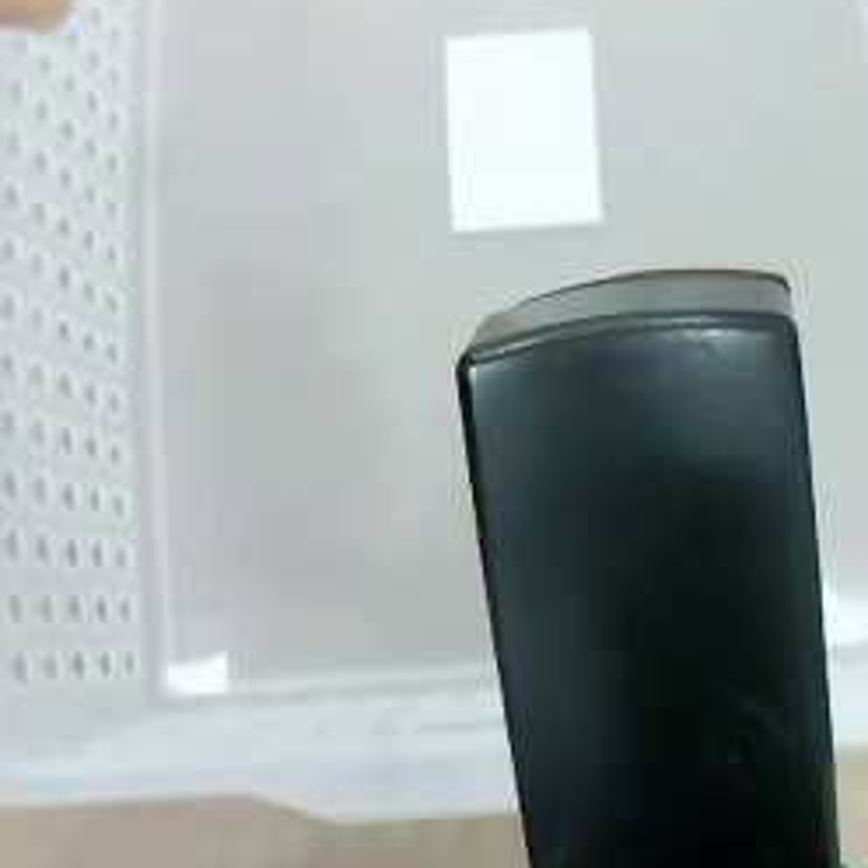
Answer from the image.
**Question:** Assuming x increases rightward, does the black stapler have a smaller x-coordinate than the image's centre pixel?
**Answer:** no

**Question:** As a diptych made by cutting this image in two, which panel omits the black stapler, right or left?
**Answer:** left

